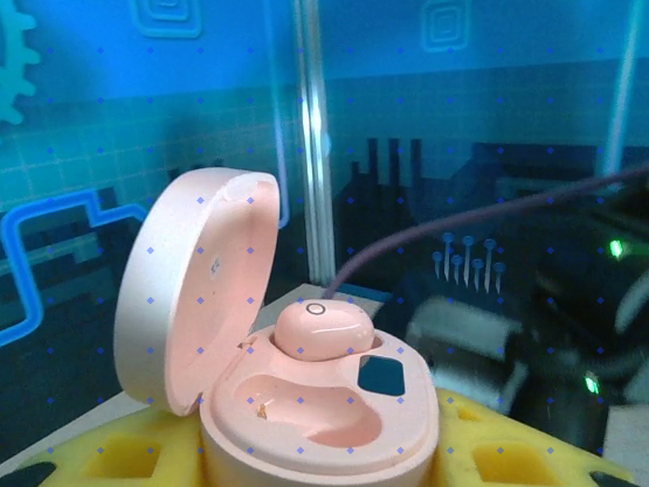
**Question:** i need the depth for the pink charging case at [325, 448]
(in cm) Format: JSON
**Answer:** {"result_cm": 6.0}

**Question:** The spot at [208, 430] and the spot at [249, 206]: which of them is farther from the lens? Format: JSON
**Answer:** {"result": "spot at [249, 206]"}

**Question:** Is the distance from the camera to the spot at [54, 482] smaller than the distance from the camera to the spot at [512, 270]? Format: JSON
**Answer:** {"result": true}

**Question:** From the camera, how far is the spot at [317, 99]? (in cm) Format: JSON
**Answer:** {"result_cm": 85.7}

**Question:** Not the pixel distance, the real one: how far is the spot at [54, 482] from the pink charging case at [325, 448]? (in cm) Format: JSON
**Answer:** {"result_cm": 3.5}

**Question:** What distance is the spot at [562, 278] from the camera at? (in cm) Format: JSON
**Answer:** {"result_cm": 22.3}

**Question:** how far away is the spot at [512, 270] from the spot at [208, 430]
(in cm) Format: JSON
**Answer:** {"result_cm": 76.2}

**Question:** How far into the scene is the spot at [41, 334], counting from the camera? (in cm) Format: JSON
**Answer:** {"result_cm": 55.0}

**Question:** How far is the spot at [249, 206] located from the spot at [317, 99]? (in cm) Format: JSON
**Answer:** {"result_cm": 80.8}

